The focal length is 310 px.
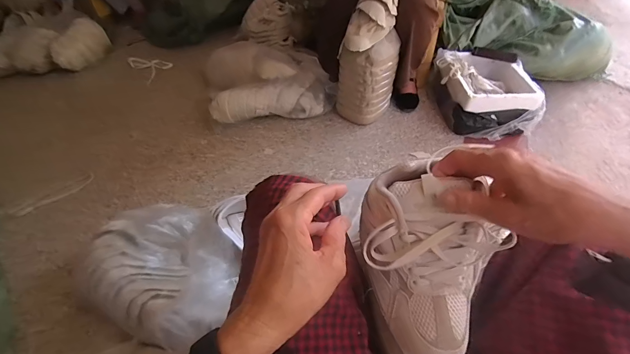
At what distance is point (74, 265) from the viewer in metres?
0.82

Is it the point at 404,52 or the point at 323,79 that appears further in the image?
the point at 323,79

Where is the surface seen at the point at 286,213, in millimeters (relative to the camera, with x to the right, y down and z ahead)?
(-23, 29, 250)

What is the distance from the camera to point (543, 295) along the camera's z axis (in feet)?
1.04

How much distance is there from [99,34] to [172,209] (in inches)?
49.18

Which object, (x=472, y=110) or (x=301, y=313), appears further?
(x=472, y=110)

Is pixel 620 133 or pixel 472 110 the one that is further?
pixel 620 133

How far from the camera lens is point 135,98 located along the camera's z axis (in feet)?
4.46

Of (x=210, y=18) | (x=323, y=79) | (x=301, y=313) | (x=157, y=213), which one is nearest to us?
(x=301, y=313)

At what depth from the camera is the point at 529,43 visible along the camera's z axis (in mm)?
1238

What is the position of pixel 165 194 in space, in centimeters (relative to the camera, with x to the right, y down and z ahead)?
(-46.8, 5.6, 98.1)

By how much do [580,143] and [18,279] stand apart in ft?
5.88

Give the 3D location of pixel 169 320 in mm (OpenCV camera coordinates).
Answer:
(-238, 235, 510)

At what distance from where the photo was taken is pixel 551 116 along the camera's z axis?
47.64 inches

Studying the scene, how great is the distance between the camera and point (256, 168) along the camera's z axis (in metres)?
1.05

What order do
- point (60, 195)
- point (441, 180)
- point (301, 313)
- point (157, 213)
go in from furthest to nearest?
point (60, 195)
point (157, 213)
point (441, 180)
point (301, 313)

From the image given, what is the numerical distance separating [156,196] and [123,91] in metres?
0.70

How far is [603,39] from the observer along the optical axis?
3.918ft

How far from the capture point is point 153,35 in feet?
5.44

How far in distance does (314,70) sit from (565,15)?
3.318 ft

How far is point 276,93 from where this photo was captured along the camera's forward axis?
114.9cm

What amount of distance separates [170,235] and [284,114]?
2.096 ft

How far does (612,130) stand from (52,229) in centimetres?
196.0
